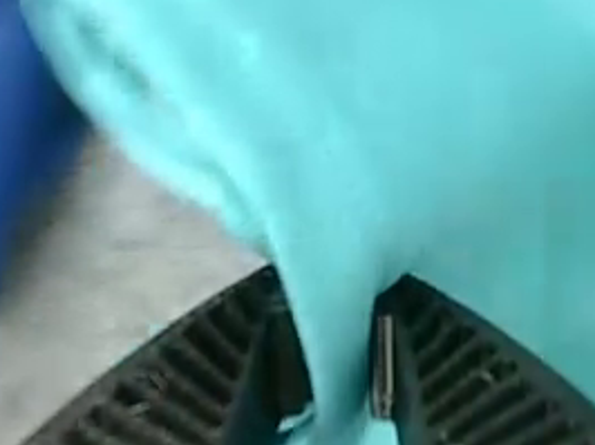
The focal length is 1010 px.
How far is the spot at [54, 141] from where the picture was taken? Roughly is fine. That's 20 centimeters.
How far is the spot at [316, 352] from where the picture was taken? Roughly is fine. That's 12 centimeters.
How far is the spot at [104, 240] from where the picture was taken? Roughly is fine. That's 22 centimeters.
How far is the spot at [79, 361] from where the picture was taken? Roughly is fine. That's 23 centimeters.
